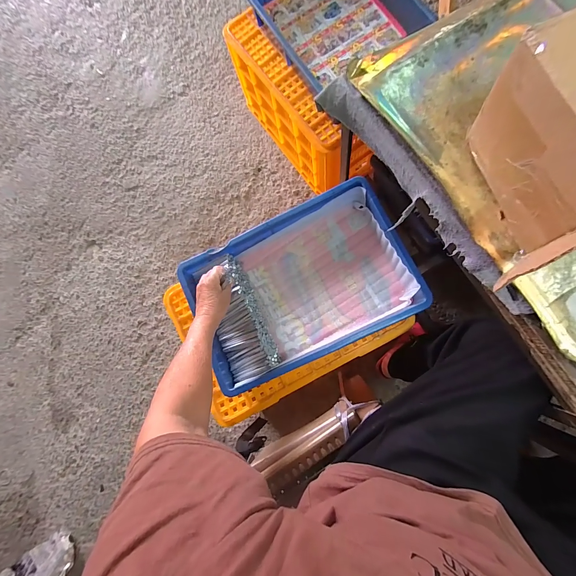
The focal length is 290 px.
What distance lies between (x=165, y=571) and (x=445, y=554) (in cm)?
20.6

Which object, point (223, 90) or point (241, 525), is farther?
point (223, 90)

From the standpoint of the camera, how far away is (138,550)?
0.588 ft

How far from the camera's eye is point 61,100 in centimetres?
105.2

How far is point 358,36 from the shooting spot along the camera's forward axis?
2.189ft

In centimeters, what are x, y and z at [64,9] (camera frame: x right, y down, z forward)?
(-84.9, -105.7, 108.5)

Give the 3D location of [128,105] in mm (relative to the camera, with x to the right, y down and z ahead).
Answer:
(-575, -660, 1031)

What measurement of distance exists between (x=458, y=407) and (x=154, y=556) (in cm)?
34.3

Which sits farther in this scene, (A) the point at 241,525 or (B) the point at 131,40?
(B) the point at 131,40

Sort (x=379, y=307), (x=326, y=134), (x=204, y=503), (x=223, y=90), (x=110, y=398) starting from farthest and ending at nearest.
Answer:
(x=223, y=90) → (x=110, y=398) → (x=326, y=134) → (x=379, y=307) → (x=204, y=503)

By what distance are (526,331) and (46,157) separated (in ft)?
4.75

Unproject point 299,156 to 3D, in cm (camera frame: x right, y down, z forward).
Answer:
(3.5, -39.0, 84.5)

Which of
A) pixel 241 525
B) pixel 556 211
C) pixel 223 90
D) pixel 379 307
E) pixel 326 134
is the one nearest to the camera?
pixel 241 525

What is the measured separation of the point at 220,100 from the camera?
3.258 feet

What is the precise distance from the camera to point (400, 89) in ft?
1.21

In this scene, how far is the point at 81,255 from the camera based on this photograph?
98.6 cm

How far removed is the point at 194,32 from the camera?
1023 mm

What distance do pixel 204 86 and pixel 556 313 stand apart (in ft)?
3.84

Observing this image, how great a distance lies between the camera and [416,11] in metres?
0.59

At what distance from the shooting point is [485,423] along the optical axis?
346 mm

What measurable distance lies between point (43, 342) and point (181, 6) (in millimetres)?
1282

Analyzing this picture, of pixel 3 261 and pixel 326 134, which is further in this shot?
pixel 3 261

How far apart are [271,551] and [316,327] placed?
1.428ft
